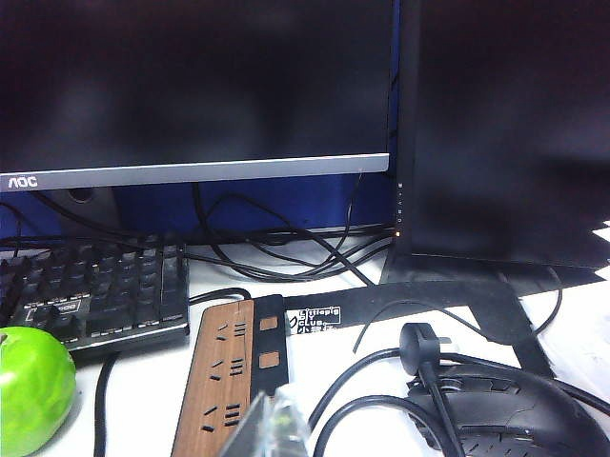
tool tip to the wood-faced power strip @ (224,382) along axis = 13.1 cm
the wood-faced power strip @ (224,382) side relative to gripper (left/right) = Left
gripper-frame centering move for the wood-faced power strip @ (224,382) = 5.1 cm left; 15.9 cm down
